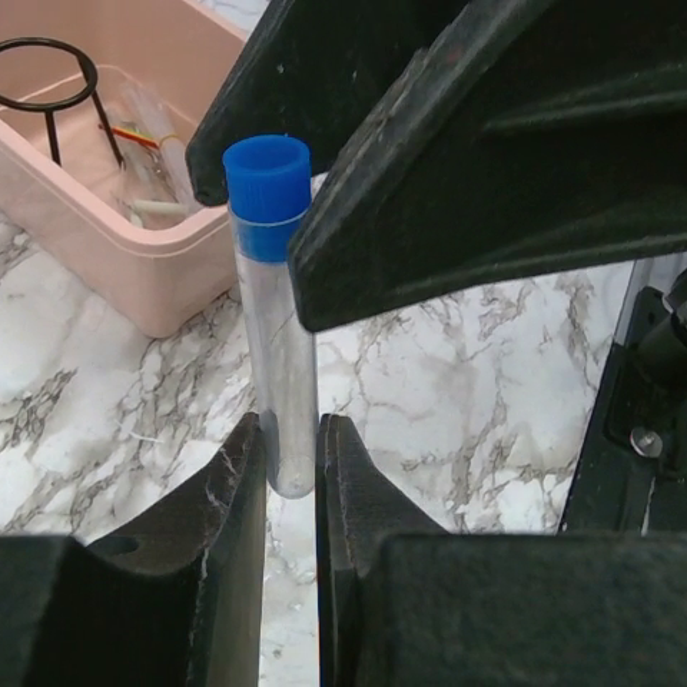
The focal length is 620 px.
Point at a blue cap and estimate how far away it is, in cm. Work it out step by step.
Pixel: (266, 161)
Opposite edges: (266, 135), (266, 261)
Apparent size = 261 - 135 = 126 px
Real size ≈ 1.9 cm
Distance from the camera = focal length × real size / apparent size = 620 × 1.9 / 126 = 9.3 cm
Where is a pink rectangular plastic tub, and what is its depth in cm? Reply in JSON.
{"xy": [161, 43], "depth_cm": 53.7}
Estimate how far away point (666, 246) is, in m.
0.101
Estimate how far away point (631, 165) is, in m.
0.101
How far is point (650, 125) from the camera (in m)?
0.099
